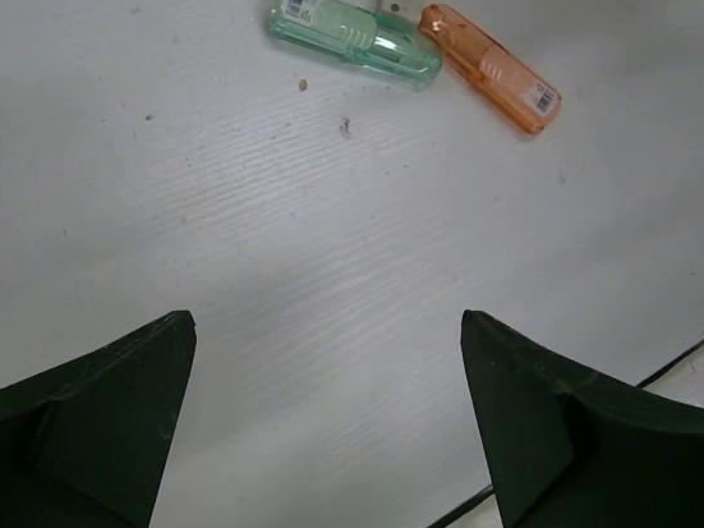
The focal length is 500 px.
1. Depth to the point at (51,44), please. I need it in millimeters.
204 mm
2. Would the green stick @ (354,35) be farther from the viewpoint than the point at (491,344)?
Yes
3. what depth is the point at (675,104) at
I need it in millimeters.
295 mm
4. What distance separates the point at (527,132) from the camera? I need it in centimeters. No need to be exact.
26 cm
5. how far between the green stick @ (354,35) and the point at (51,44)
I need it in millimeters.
129 mm
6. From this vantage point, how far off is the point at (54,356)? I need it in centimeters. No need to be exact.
19 cm
